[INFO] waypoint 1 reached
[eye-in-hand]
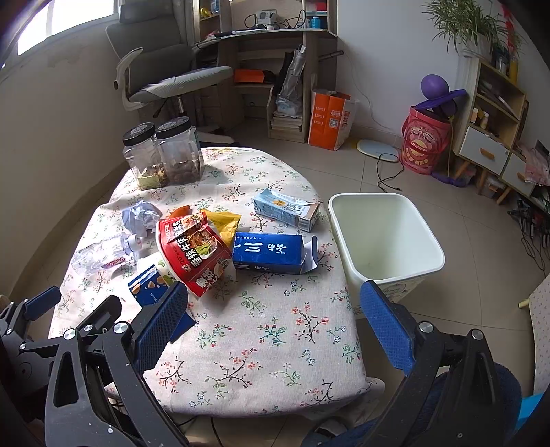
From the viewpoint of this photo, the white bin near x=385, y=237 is 52.1cm away.
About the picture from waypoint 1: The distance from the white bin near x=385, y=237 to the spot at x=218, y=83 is 132.8cm.
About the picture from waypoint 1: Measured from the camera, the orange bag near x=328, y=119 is 104.4cm away.
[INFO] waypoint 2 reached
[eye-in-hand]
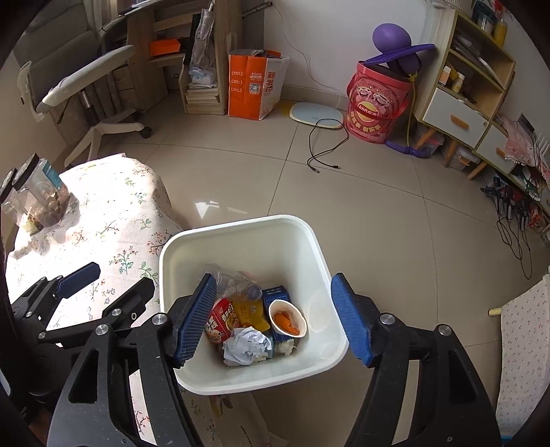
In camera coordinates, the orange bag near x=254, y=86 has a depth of 78.8cm.
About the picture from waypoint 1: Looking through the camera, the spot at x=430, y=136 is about 83.6cm away.
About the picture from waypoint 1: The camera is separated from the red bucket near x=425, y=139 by 86.6cm.
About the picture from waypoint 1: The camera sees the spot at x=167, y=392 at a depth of 19.3cm.
